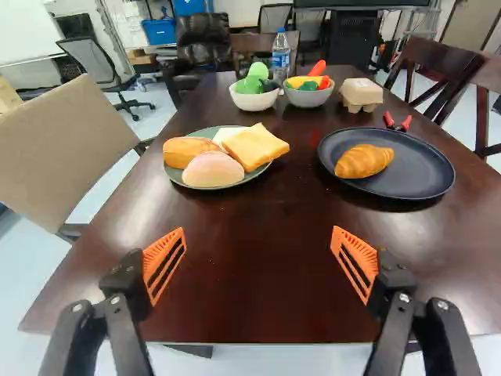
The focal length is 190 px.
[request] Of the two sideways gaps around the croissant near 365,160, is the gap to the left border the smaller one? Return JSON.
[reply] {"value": "no"}
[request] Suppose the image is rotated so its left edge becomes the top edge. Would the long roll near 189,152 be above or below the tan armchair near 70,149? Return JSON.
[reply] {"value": "below"}
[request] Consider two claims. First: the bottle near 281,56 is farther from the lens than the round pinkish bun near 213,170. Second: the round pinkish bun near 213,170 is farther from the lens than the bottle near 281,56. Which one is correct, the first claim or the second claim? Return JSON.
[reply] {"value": "the first claim"}
